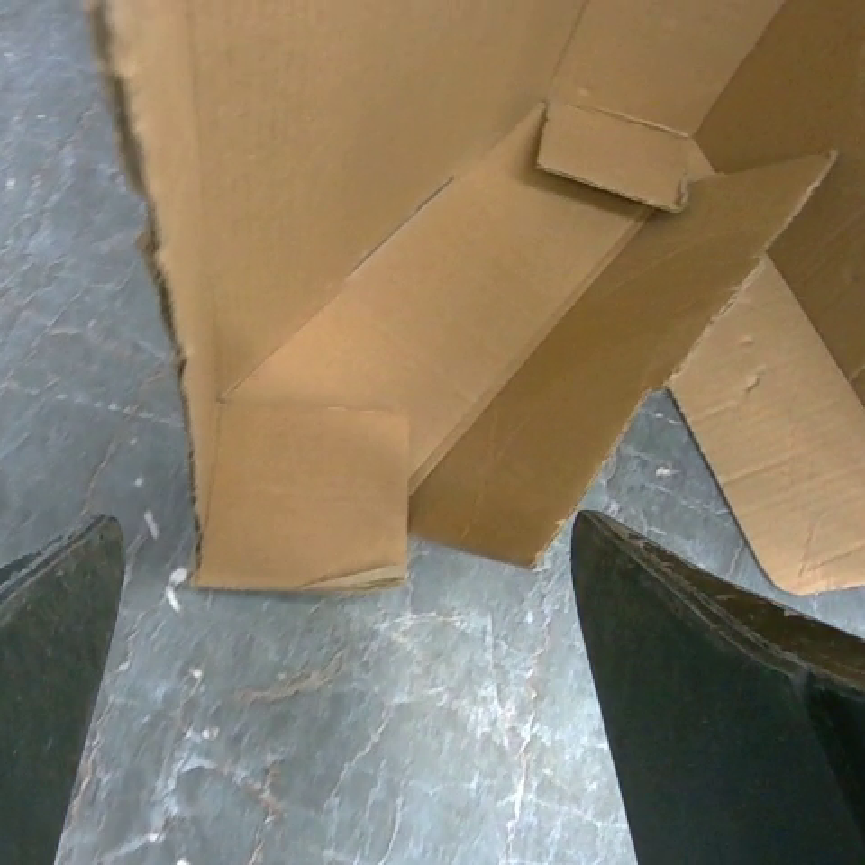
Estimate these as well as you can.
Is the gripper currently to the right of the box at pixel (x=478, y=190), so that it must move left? no
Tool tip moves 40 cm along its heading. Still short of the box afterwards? no
